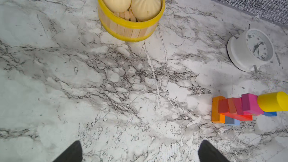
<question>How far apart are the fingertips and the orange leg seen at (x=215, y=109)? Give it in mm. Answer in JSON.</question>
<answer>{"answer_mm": 292}</answer>
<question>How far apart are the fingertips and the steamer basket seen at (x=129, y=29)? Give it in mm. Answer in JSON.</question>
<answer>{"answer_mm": 244}</answer>
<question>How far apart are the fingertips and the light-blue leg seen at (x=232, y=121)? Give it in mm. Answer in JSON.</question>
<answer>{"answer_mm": 307}</answer>
